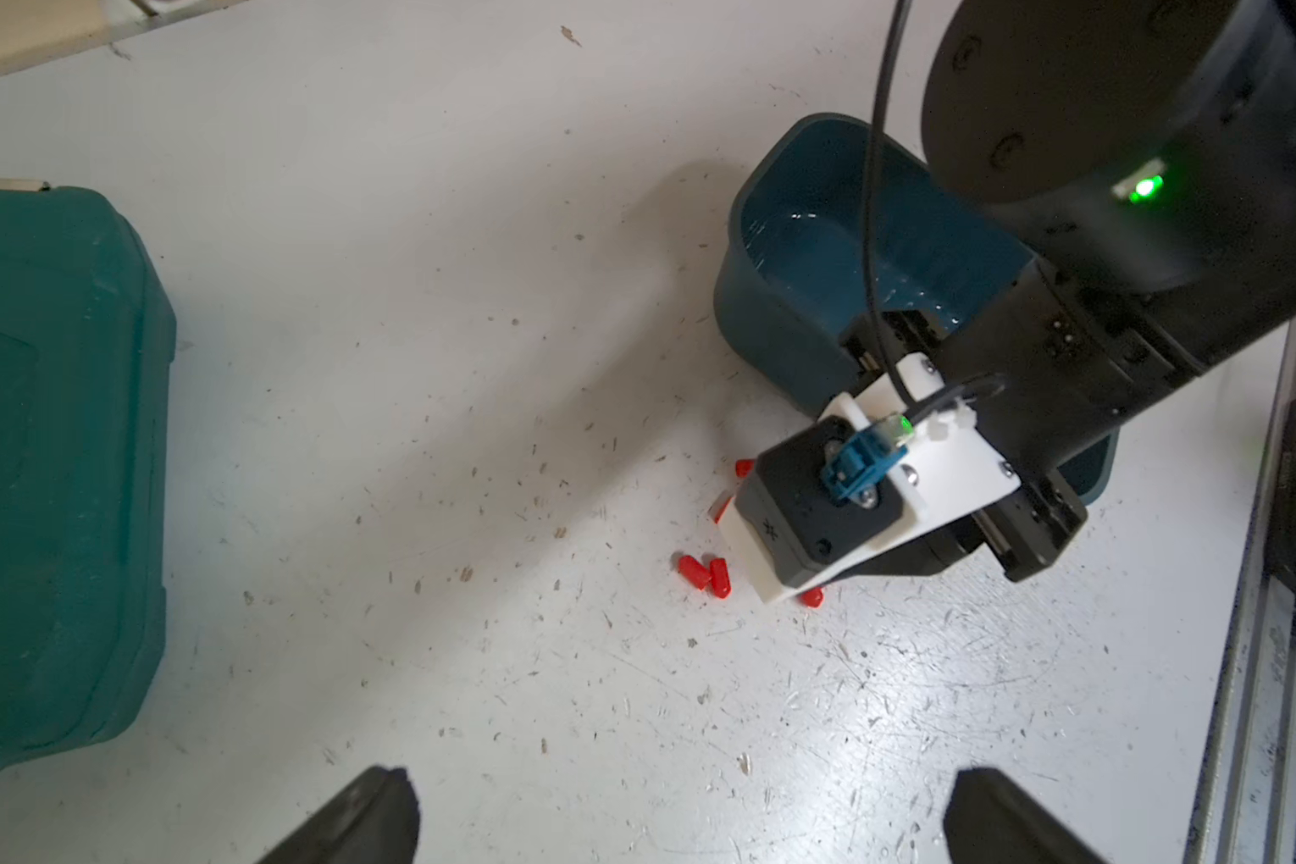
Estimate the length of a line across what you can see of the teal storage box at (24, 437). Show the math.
Actual size ≈ 18.2 cm
Edge pixels: (24, 191), (24, 760)
Apparent size = 760 - 191 = 569 px
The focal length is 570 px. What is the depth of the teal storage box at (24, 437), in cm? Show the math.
Depth = focal length · actual size / apparent size = 570 · 18.2 / 569 = 18.2 cm
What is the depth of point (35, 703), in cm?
16.1
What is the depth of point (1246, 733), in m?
0.351
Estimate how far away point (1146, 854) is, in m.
0.303
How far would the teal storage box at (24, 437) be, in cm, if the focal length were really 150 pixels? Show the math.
Depth = focal length · actual size / apparent size = 150 · 18.2 / 569 = 4.8 cm
